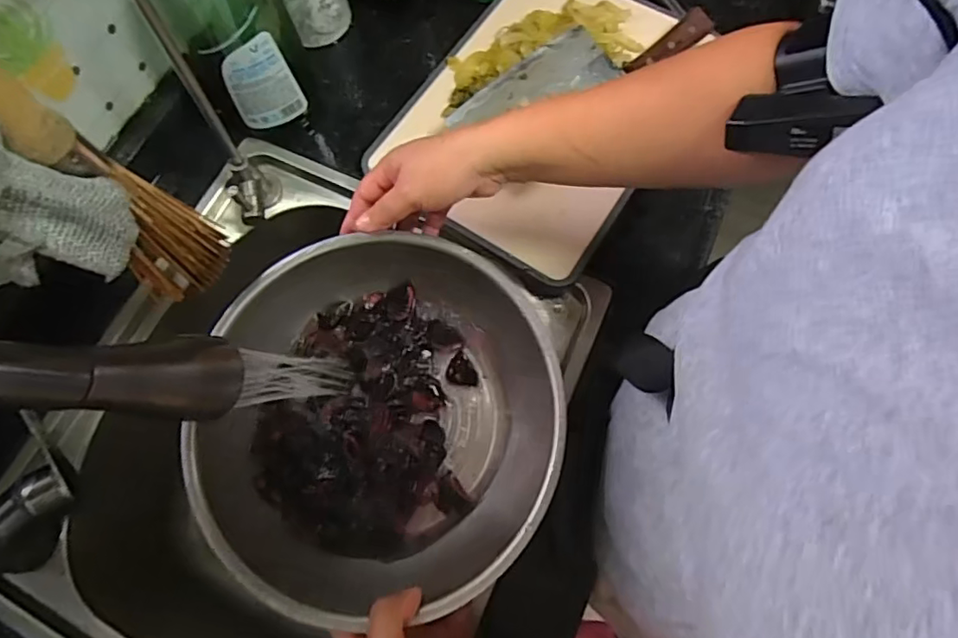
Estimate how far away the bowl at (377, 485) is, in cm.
43.8
